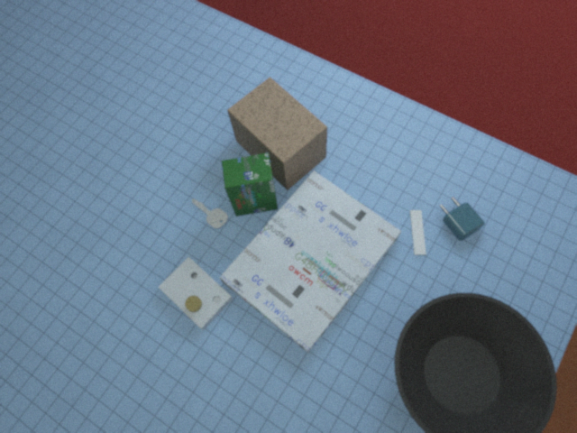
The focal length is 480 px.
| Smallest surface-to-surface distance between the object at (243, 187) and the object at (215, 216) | 1 cm |
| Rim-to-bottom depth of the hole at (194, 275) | 1 cm |
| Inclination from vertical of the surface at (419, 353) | 39° |
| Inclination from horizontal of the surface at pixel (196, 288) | 0° |
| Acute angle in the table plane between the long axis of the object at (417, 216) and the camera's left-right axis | 90° |
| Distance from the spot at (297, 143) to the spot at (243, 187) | 9 cm |
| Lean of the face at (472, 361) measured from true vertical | 90° |
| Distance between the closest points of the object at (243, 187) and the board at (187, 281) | 8 cm |
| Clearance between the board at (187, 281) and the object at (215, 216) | 5 cm |
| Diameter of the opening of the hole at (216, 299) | 1 cm |
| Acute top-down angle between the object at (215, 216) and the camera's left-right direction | 40° |
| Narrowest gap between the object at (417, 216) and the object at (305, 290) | 2 cm |
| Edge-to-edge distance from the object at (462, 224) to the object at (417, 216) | 2 cm |
